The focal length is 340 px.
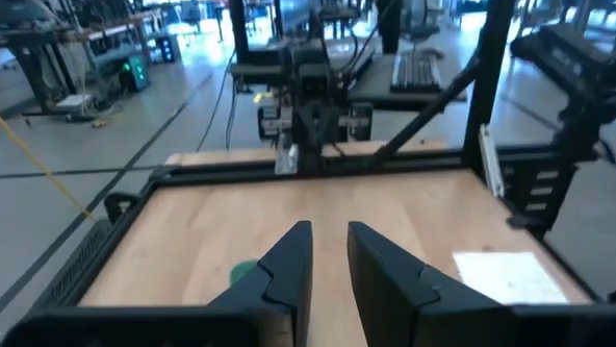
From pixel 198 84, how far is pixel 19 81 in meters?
2.722

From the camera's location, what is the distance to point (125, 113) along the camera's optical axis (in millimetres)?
3887

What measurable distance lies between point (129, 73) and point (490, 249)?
4.979 meters

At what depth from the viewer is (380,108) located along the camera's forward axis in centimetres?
107.6

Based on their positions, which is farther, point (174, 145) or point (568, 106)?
point (174, 145)

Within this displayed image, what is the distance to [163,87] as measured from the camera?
4.739 m

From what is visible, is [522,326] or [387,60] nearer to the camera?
[522,326]

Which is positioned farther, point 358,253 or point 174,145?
point 174,145

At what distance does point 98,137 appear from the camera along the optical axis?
3294 millimetres

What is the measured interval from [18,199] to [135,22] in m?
2.980

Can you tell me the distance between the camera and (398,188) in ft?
2.346

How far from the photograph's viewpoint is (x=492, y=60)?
649 millimetres

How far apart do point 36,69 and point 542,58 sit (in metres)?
4.514

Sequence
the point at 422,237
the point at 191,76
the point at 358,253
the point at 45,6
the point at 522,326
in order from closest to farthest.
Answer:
the point at 522,326
the point at 358,253
the point at 422,237
the point at 45,6
the point at 191,76

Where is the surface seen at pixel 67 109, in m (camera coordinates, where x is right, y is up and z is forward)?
(-2.690, 0.709, 3.688)

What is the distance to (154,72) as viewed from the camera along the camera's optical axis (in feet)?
17.297

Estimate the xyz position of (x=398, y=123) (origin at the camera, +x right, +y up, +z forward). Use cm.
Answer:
(27.3, 15.1, 103.1)

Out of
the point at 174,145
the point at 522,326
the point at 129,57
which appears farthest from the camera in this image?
the point at 129,57

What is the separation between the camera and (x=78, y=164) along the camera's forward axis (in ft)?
9.131

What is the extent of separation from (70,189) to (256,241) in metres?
2.523

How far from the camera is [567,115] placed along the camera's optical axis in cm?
76.5

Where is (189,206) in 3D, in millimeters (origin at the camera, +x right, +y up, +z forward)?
(-247, -70, 697)

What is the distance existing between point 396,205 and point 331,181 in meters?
0.160
